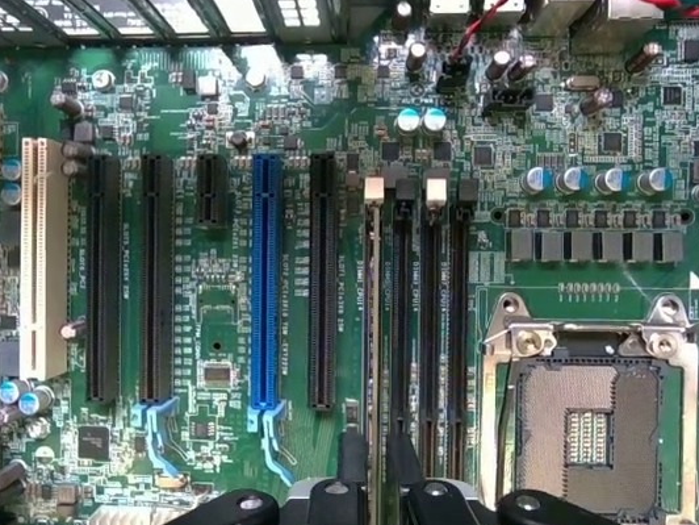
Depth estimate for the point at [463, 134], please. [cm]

Roughly 18.9 cm.

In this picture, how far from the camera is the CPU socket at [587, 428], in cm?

About 18.7 cm from the camera.

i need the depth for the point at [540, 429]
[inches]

7.4 in.

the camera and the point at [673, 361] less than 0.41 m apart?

Yes

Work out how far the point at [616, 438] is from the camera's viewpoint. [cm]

About 18.7 cm.

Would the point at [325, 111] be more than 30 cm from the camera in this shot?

No

